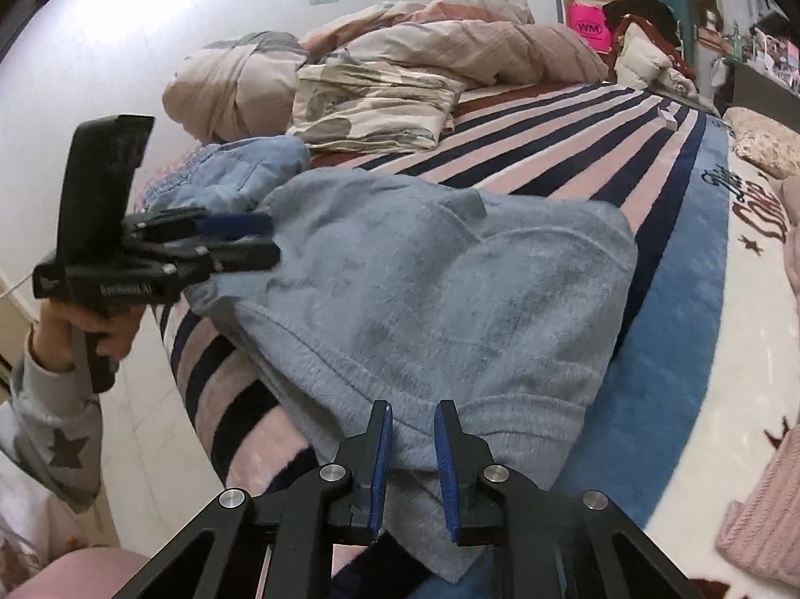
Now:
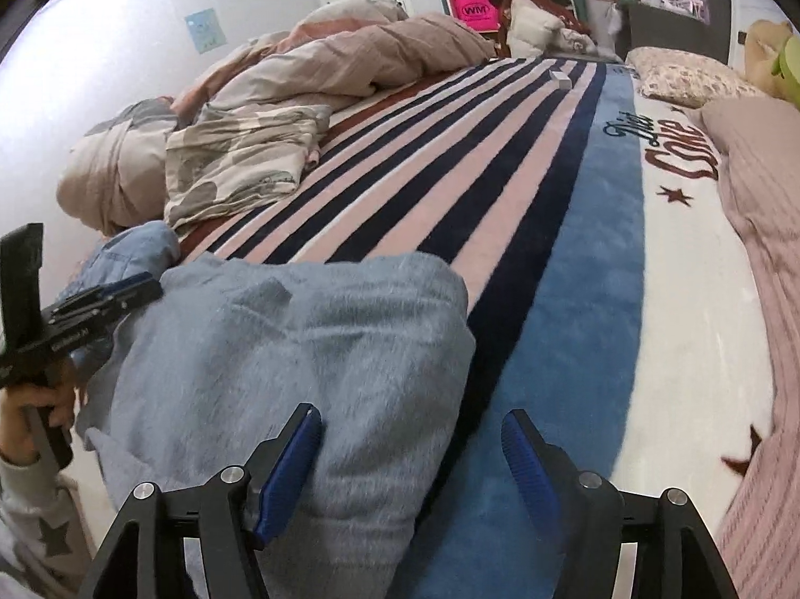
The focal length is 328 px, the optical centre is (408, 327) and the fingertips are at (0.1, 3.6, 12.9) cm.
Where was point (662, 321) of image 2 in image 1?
[733, 326]
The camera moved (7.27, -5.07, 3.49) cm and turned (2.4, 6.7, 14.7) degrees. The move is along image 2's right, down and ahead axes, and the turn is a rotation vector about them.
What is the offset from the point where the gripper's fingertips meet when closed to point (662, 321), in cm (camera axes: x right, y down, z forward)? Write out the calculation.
Match in image 1: (733, 326)
Lens distortion: too large to triangulate
Depth by eye ≈ 14.7 cm
Right of the camera ≈ 14.7 cm
Down from the camera ≈ -0.4 cm
From the fingertips = (right, down, depth) - fingertips = (14.7, -0.4, 14.7) - (0.1, 3.6, 12.9) = (14.6, -4.0, 1.8) cm
Between the fingers? no
